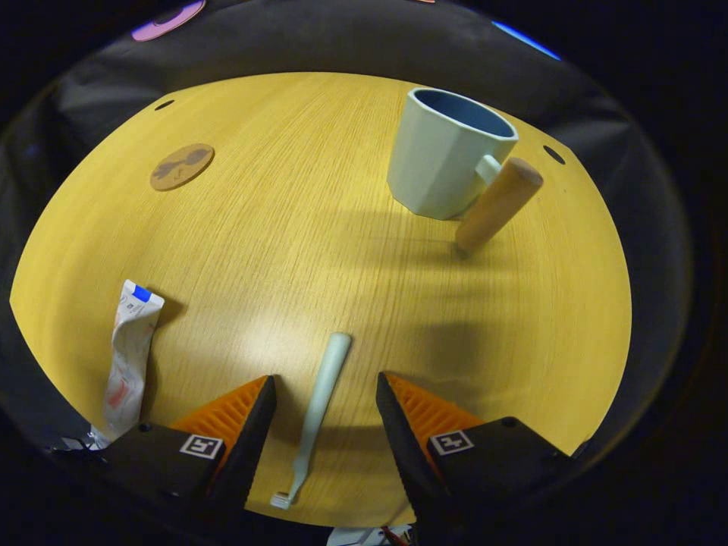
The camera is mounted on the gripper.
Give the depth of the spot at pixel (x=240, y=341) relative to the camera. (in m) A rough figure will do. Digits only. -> 0.14
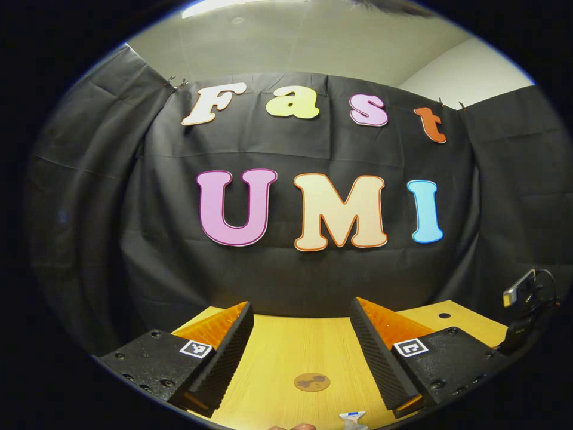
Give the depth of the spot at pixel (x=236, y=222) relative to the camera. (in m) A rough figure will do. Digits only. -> 0.68
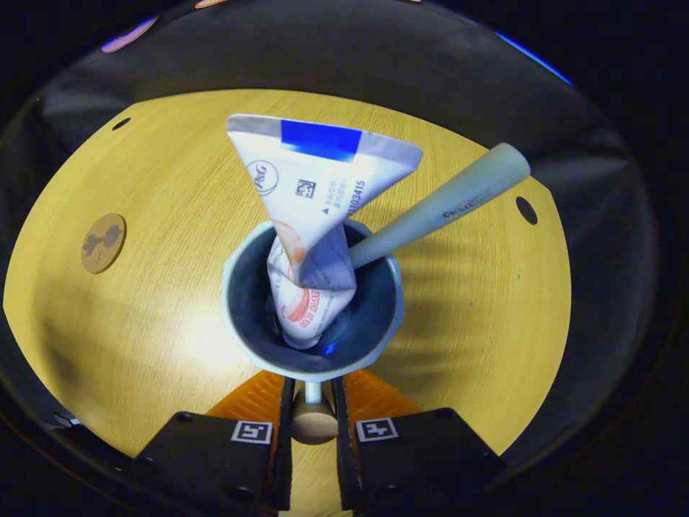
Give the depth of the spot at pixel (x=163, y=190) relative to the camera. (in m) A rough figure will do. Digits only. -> 0.20
